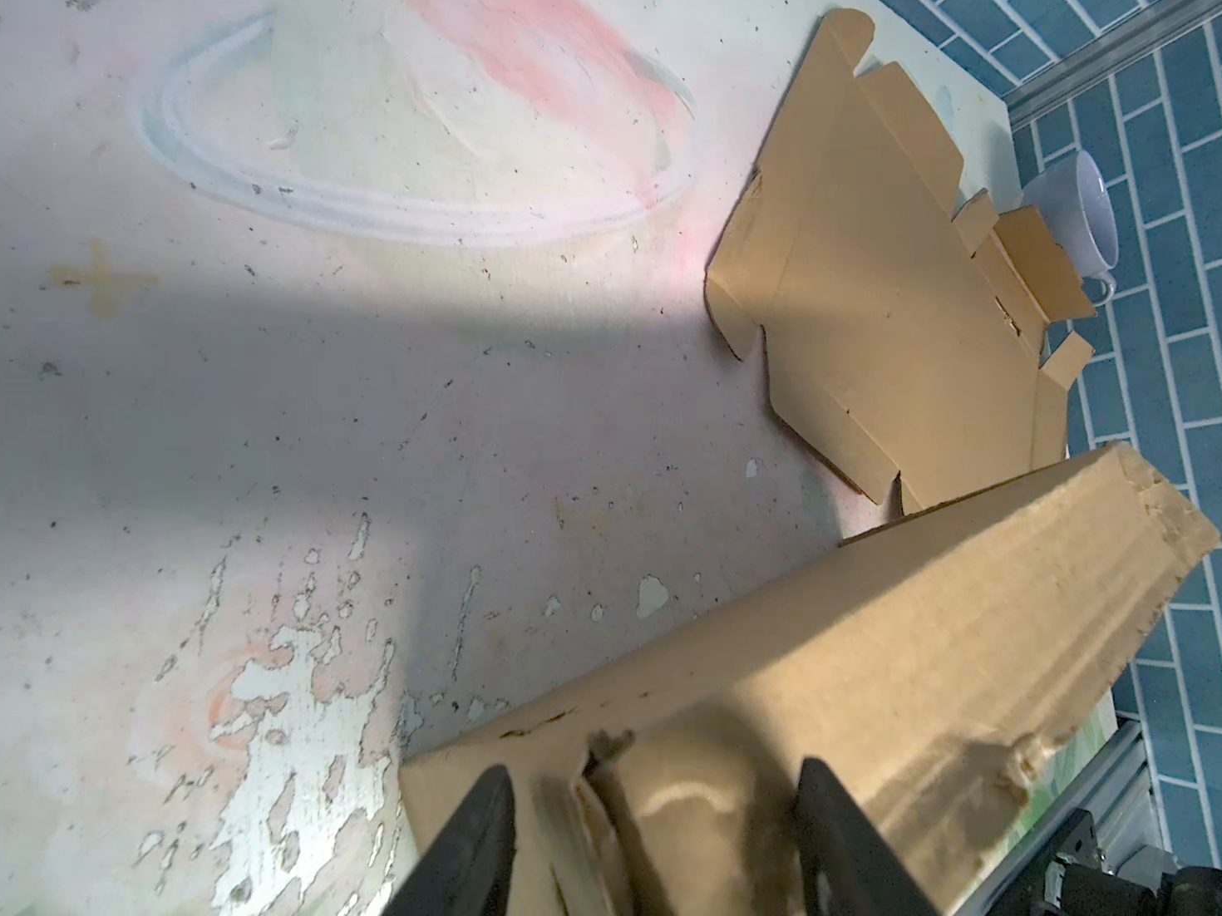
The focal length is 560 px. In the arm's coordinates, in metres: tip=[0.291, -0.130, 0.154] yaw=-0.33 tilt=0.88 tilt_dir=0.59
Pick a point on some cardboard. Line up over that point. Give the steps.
Cardboard: at (928, 657)
Going straight down, the gripper lands at: (643, 787)
Gap right in the image ≈ 0.071 m
Gap up in the image ≈ 0.016 m
Image right, in the arm's axes = (cos(yaw), sin(yaw)) = (cos(-0.33), sin(-0.33)) = (0.946, -0.324)
Image up, in the arm's axes = (-sin(yaw), cos(yaw)) = (0.324, 0.946)
Move = gap right · image right + gap up · image up = 0.071 · (0.946, -0.324) + 0.016 · (0.324, 0.946) = (0.072, -0.008) m
Goal = tip + move = (0.291, -0.130) + (0.072, -0.008) = (0.363, -0.138) m
Length of the move = √(0.072² + (-0.008)²) = 0.072 m
Lined up to begin with (within 0.02 m)? 0.072 ≥ 0.02, so no
